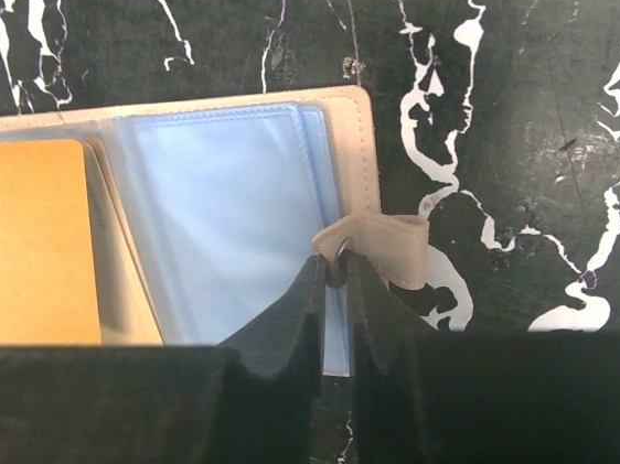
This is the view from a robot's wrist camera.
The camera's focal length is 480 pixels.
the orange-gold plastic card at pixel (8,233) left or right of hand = Left
